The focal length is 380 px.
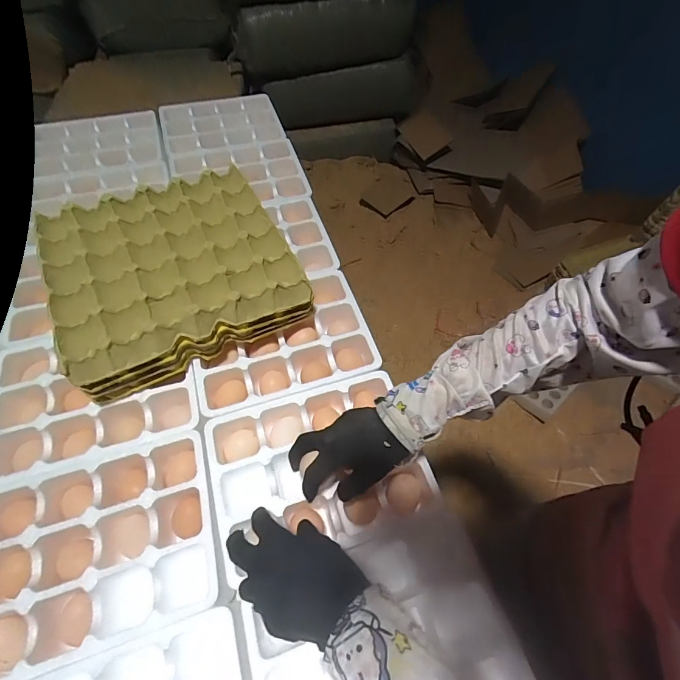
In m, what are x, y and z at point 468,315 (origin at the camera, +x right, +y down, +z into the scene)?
(0.532, -0.102, 1.558)

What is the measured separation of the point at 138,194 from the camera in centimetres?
55.8

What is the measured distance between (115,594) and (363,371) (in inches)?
14.10

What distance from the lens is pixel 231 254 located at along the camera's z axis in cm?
52.5

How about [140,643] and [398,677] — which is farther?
[140,643]

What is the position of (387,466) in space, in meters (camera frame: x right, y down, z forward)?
(0.046, 0.123, 0.366)

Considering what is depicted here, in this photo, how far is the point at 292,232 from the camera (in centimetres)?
65.6

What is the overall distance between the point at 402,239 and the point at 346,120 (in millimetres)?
762

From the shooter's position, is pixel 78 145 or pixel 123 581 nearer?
pixel 123 581

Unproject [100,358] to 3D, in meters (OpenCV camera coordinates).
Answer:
(-0.269, 0.021, 0.420)

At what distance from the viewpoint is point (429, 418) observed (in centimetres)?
35.6

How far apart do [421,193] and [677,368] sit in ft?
6.01

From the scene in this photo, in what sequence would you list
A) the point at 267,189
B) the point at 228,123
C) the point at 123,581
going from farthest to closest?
1. the point at 228,123
2. the point at 267,189
3. the point at 123,581

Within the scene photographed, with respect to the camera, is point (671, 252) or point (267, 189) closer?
point (671, 252)

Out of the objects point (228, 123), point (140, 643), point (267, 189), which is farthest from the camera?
point (228, 123)

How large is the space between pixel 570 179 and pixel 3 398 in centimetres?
215.0

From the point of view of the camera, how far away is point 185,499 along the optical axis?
17.27 inches

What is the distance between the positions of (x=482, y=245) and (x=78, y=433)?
5.708 ft

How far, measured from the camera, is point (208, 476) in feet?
1.40

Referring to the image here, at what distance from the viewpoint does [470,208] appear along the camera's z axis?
191.7 cm

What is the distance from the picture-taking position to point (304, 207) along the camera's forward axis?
67.3 centimetres

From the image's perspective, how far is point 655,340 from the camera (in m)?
0.28

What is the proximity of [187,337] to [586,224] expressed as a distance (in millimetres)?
1857
